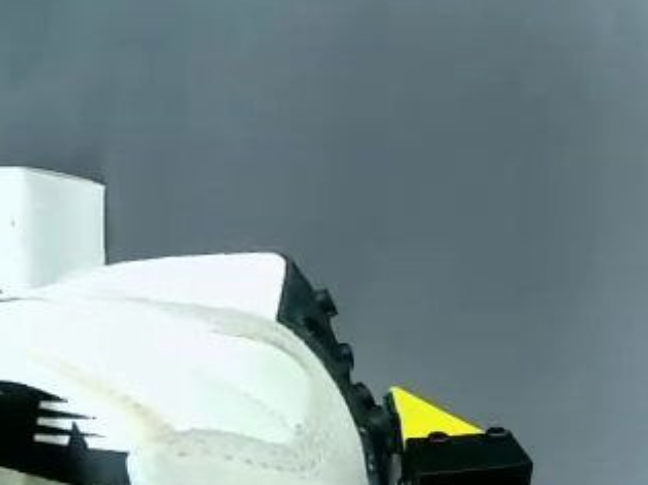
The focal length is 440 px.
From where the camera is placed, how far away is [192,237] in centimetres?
40.3

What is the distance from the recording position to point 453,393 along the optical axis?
0.390 m

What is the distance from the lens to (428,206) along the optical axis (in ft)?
1.276

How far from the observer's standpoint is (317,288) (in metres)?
0.396

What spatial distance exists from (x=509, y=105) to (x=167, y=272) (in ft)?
1.233

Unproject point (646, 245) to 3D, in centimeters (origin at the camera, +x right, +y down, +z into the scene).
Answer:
(34.5, 0.7, 37.3)

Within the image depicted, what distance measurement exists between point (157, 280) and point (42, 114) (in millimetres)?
447

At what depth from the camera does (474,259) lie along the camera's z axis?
0.387 metres

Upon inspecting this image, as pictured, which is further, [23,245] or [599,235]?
[599,235]

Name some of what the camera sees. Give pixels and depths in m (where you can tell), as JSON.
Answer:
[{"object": "shoe", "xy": [91, 422]}, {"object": "white shoebox", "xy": [7, 216], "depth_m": 0.269}]

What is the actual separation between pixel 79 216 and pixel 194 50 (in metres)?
0.201

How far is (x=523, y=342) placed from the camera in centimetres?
38.5

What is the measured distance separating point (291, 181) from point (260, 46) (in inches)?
5.60

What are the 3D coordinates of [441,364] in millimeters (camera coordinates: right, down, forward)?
(110, 117, 390)

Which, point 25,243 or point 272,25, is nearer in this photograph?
point 25,243

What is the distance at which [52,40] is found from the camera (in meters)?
0.415

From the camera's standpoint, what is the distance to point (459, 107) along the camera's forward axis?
385mm
